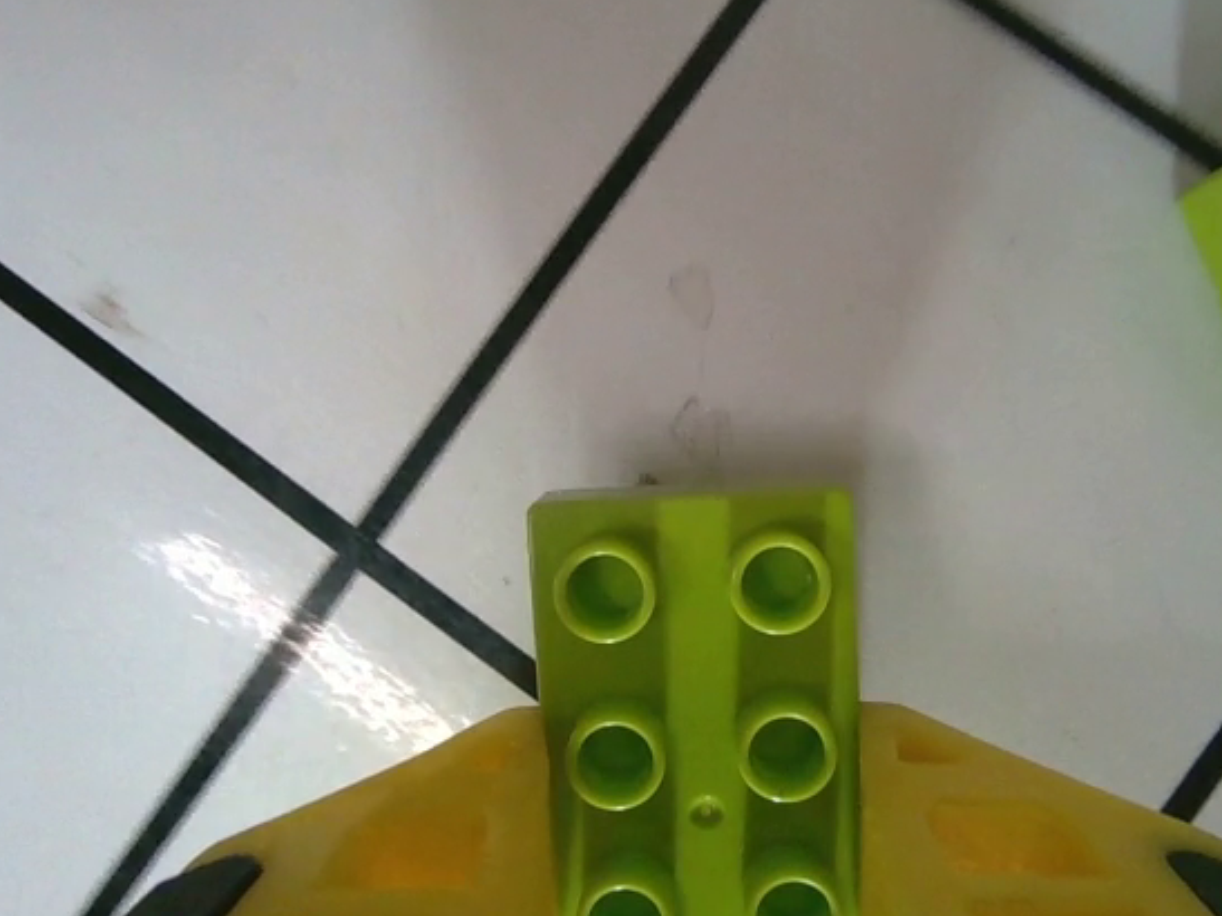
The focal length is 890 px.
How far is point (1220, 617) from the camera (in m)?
0.10
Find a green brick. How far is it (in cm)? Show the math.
Location: (693, 631)
Edges: (544, 732), (859, 724)
Span in the image = sqrt((859 - 544)^2 + (732 - 724)^2) = 315 px
Physical span: about 2.8 cm
Depth = focal length * physical span / span in the image = 890 * 2.8 / 315 = 7.9 cm
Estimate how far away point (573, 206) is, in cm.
11.0
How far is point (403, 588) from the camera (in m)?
0.11
